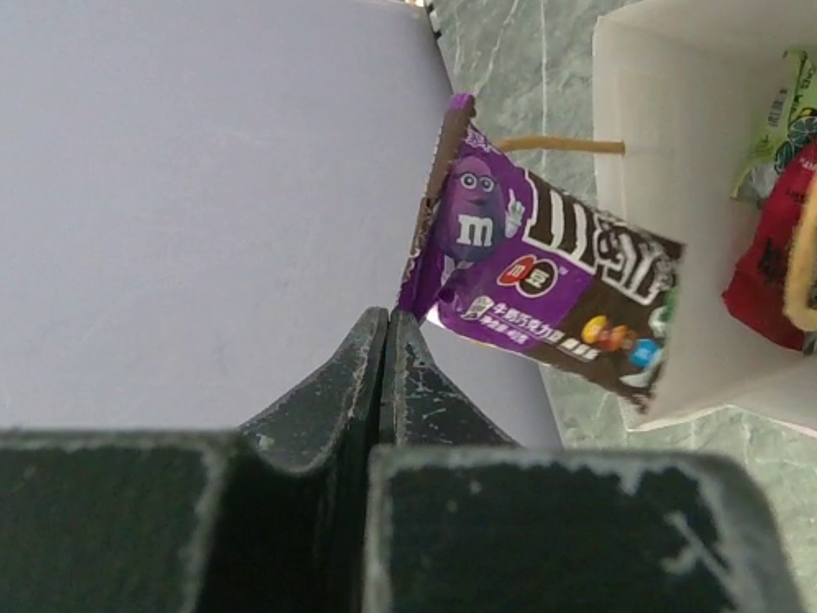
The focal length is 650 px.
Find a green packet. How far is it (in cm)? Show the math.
Location: (801, 108)
Edges: (762, 202), (815, 66)
Span in pixels = √((815 - 762)² + (202 - 66)²) = 146 px
True span ≈ 6.7 cm
Distance from the camera = focal length · true span / span in pixels = 650 · 6.7 / 146 = 29.8 cm
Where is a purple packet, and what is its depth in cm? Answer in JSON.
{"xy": [524, 271], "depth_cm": 16.2}
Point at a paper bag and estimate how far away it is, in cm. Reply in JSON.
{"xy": [688, 63], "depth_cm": 27.4}
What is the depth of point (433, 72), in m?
0.630
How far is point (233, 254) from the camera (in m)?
0.436
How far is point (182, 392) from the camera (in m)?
0.383
